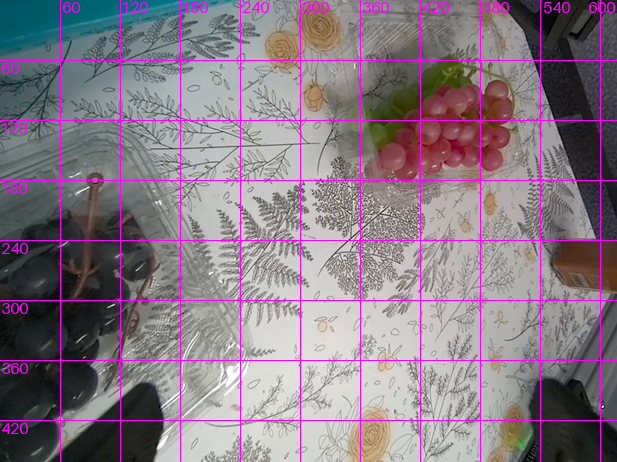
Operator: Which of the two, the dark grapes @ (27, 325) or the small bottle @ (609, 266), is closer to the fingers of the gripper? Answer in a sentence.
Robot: The dark grapes is the closer one.
